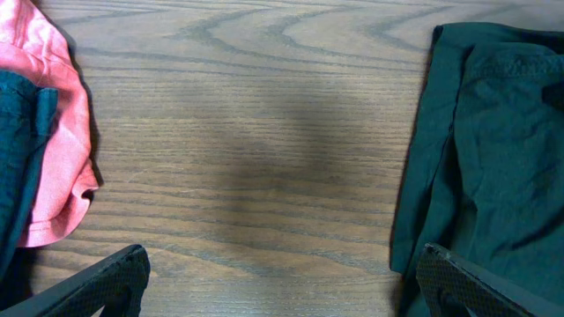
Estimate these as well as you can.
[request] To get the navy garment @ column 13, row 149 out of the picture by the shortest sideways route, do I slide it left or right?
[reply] left
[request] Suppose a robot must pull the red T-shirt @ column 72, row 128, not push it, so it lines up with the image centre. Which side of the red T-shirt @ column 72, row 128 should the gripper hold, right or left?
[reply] right
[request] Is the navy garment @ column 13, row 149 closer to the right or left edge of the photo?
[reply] left
